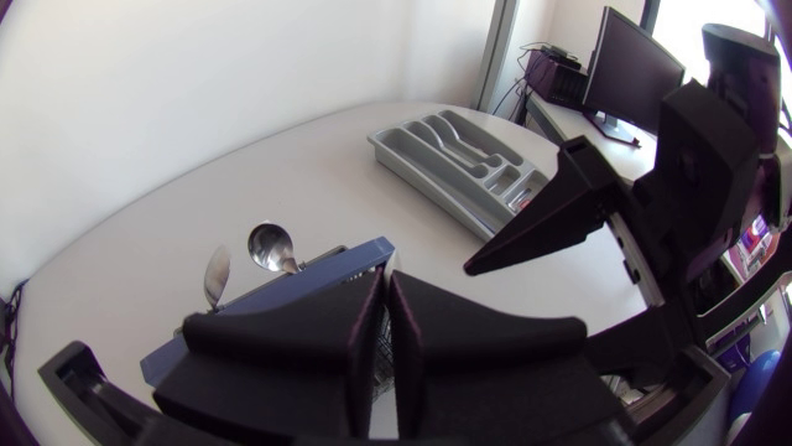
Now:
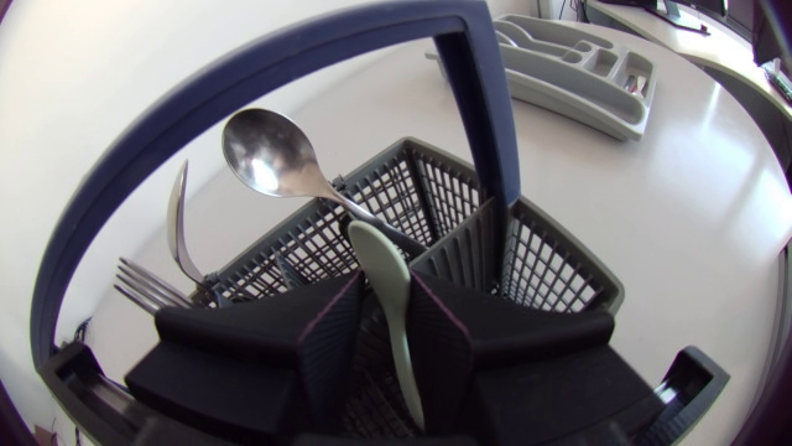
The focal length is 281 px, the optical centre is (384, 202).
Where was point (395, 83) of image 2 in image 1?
[335, 150]
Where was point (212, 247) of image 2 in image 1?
[169, 256]
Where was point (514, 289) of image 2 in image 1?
[384, 334]
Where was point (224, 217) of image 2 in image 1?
[180, 231]
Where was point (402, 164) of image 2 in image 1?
[335, 258]
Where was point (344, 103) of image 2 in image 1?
[291, 155]
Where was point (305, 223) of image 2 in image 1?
[279, 284]
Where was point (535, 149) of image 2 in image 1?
[423, 242]
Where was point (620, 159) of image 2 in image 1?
hidden
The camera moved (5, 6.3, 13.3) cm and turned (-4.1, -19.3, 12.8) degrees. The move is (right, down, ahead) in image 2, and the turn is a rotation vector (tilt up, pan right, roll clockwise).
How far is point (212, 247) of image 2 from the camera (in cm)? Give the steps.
Match in image 1: (169, 256)
Lens distortion: too large to triangulate
Estimated depth ≈ 35.8 cm
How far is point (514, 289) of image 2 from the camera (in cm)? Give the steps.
Match in image 1: (384, 334)
Lens distortion: too large to triangulate
Estimated depth ≈ 16.0 cm
